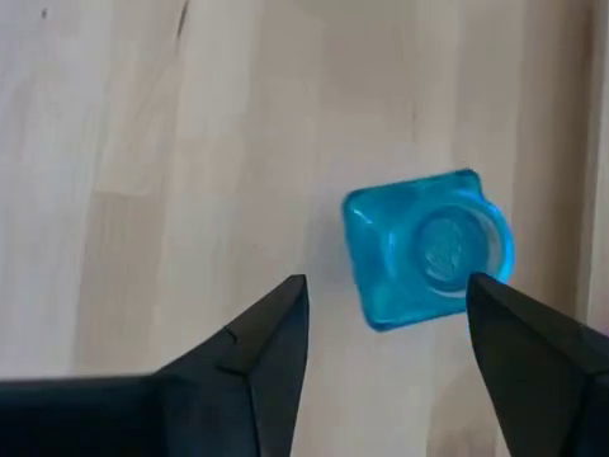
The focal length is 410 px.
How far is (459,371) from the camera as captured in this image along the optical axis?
10.61 inches

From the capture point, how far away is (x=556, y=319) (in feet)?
0.247

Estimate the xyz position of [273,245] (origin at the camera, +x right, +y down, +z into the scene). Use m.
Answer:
(-0.020, 0.011, 0.277)

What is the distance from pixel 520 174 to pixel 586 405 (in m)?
0.252

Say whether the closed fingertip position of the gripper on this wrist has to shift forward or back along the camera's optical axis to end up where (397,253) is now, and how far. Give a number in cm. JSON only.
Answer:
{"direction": "forward", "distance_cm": 6.6}

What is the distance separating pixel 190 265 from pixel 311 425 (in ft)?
0.428

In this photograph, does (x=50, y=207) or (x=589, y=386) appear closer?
(x=589, y=386)

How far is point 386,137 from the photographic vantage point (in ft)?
0.914

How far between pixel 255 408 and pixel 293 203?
8.57 inches

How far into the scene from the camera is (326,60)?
28.2cm

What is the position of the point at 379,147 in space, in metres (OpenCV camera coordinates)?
(0.052, -0.055, 0.278)

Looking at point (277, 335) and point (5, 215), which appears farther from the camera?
point (5, 215)

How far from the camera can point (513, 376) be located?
7.8 centimetres

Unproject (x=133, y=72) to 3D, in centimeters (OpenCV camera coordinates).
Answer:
(-11.3, -10.3, 28.4)

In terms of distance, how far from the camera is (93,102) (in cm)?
28.4

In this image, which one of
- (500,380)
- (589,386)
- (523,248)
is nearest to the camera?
(589,386)

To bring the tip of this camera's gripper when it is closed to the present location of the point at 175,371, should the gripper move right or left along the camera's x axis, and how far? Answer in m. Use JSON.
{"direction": "left", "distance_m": 0.040}

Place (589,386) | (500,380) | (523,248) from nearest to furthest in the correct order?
(589,386) < (500,380) < (523,248)

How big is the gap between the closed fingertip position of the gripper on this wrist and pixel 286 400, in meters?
0.038

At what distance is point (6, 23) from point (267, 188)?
0.201 m

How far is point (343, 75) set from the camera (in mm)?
281

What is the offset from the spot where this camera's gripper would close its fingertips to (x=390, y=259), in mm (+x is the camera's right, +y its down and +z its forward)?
(16, -5, 67)

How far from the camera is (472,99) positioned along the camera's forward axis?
27.8 centimetres

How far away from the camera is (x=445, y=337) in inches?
10.67

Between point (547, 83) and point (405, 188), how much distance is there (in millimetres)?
179

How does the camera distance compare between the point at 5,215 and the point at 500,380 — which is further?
the point at 5,215

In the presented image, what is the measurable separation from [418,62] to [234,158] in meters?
0.143
